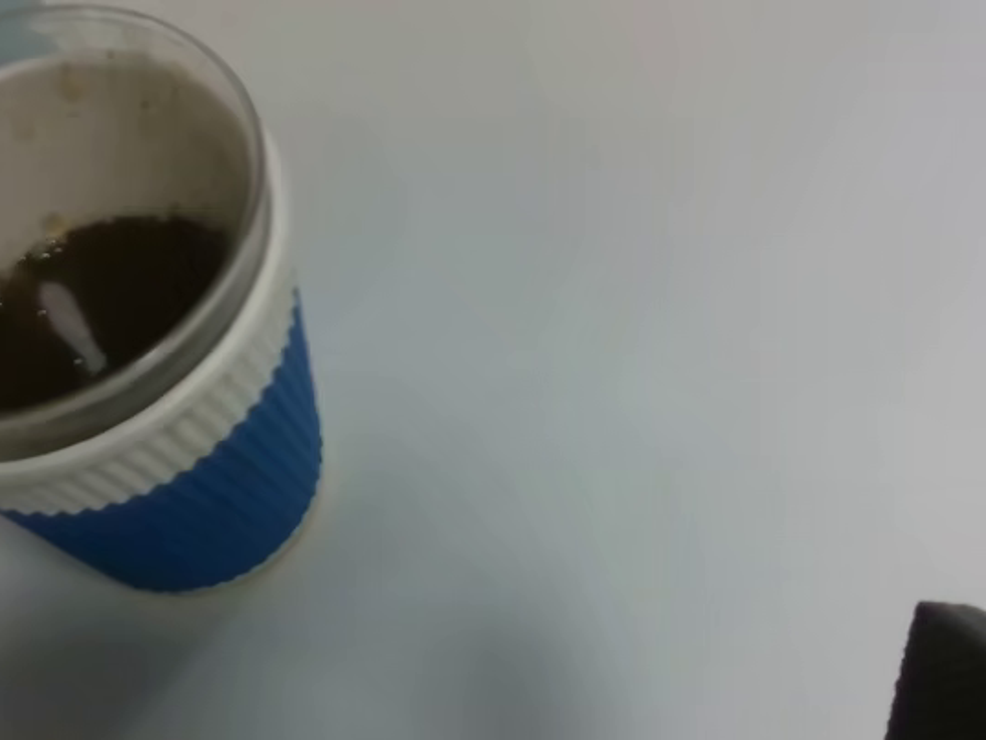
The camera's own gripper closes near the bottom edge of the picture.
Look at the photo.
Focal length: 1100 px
To bring the jaws onto the dark brown beverage near (87, 303) vertically in the wrist view, the gripper should travel 2.0 centimetres up.
The axial distance from the jaws to the dark brown beverage near (87, 303) is 10.2 centimetres.
Taken left-right from the claw, the dark brown beverage near (87, 303) is located 6.1 centimetres to the left.
